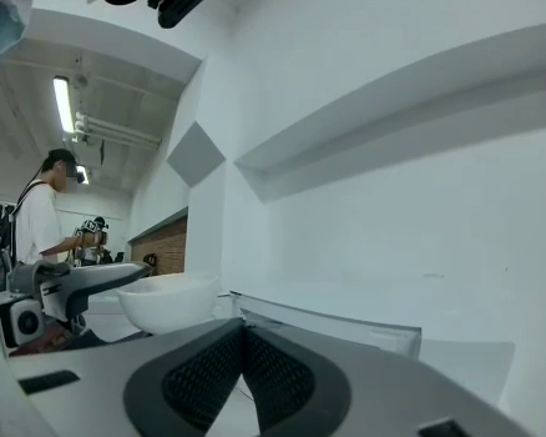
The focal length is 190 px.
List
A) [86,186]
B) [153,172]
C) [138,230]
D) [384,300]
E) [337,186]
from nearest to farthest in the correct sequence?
1. [384,300]
2. [337,186]
3. [153,172]
4. [138,230]
5. [86,186]

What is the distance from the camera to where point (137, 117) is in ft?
6.92

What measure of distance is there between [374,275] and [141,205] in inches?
130.77

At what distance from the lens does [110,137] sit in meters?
2.03

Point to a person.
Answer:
[41,221]

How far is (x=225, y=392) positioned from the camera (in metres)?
0.08

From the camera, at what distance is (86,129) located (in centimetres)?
170.4

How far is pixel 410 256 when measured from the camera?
403 mm

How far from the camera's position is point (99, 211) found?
3.60 m

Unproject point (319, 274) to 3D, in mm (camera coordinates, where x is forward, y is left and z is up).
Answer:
(562, -145, -167)

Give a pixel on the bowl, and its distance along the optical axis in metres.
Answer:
(170, 299), 0.120 metres

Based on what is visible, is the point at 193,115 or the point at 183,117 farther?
the point at 183,117

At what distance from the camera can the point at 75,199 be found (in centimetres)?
320.8

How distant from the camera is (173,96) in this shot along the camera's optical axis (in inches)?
75.26

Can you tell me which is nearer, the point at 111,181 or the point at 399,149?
the point at 399,149

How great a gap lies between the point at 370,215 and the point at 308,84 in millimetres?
409

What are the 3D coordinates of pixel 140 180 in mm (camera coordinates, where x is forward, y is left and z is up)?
(3376, 2786, 847)

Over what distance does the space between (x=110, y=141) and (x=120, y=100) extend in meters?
1.03

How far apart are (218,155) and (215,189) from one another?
0.450ft
